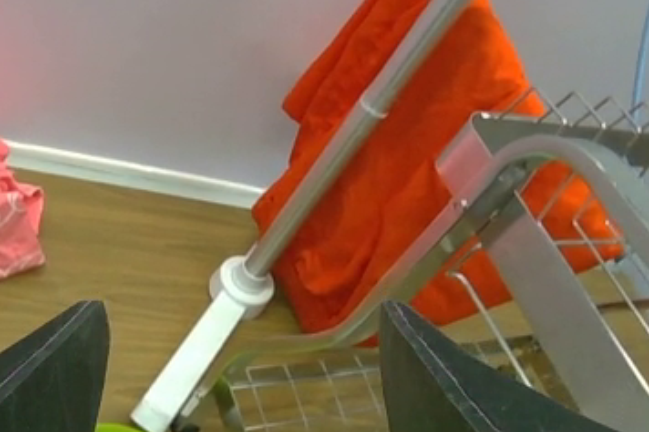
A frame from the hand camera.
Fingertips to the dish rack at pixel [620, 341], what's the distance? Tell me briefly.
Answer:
Roughly 18.8 cm.
